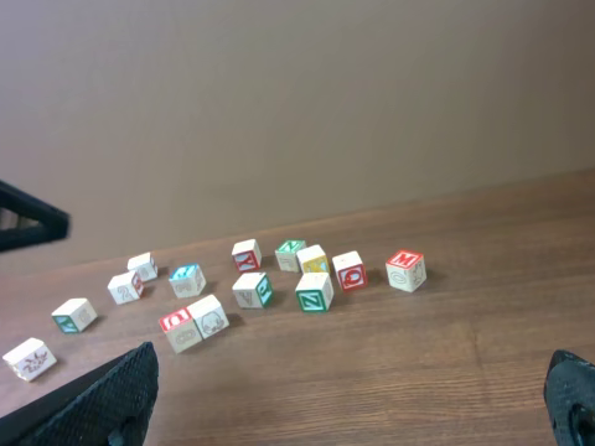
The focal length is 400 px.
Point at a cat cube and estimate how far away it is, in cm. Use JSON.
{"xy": [29, 359], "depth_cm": 42.7}
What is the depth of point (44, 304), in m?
0.588
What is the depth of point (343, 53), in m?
0.543
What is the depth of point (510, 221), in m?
0.515
